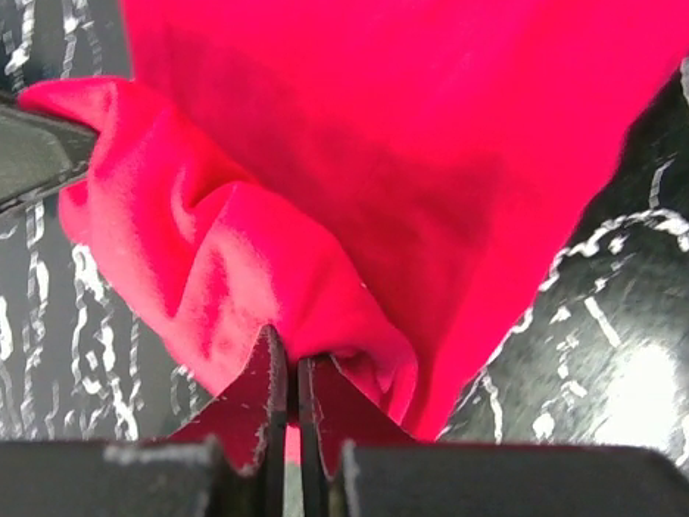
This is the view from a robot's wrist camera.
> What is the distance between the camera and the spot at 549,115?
17.7 centimeters
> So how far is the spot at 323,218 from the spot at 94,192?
8.3 centimeters
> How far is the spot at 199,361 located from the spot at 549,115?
12.8 centimeters
